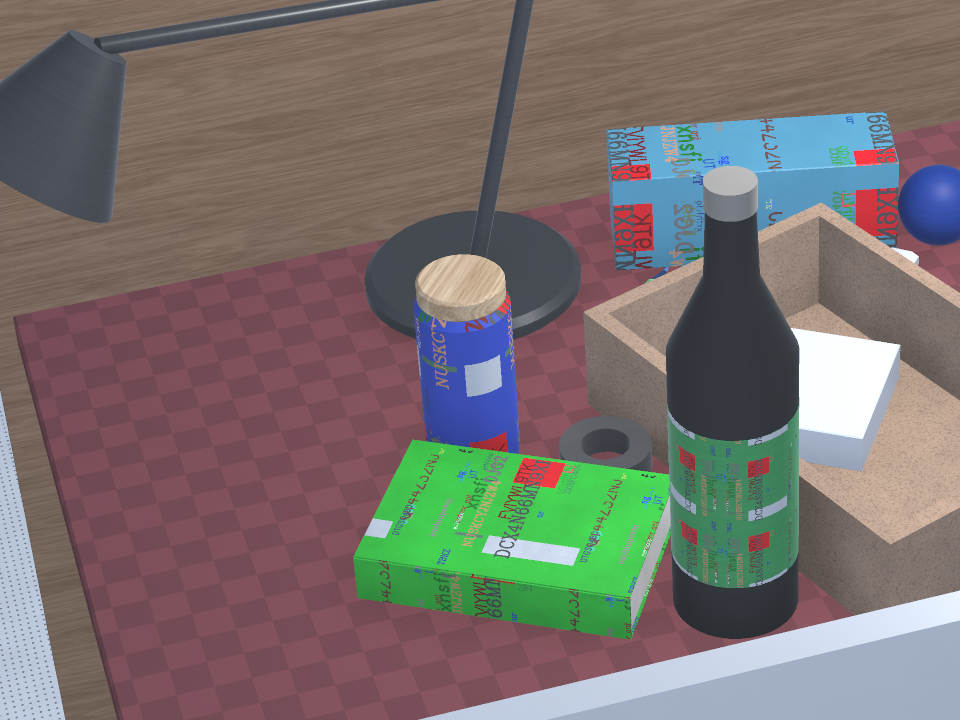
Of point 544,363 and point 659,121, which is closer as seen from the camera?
point 544,363

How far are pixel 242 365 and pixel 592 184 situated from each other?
1.860 ft

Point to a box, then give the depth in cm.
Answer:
(782,163), 203.1 cm

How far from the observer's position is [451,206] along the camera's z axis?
2.462 m

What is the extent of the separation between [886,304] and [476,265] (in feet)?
0.966

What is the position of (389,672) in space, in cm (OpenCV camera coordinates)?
(-5.4, 18.6, 174.9)

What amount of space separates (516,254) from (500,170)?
0.240 feet

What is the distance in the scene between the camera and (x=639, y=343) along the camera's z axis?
1.873m

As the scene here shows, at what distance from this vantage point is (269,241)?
243.2cm

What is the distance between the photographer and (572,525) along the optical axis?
1.797m

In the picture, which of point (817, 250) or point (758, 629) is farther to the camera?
point (817, 250)

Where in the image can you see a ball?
[932,205]

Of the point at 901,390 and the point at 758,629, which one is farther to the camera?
the point at 901,390

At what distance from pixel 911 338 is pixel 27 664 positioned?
1344 mm

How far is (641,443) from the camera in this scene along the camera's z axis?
74.02 inches

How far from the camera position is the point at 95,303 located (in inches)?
81.81

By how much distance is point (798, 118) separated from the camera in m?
2.076

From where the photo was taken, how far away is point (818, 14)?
245.4cm

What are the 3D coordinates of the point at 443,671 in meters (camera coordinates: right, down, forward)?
(-0.022, 0.185, 1.746)
